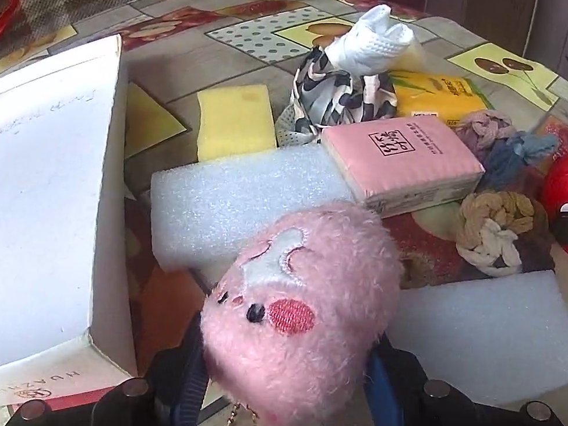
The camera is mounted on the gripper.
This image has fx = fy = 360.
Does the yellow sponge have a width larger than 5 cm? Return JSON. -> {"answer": false}
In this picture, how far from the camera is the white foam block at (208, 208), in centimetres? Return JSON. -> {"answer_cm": 15.2}
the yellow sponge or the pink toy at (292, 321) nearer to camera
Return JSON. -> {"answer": "pink toy"}
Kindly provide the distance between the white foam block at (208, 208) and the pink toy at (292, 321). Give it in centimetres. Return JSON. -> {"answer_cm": 8.3}
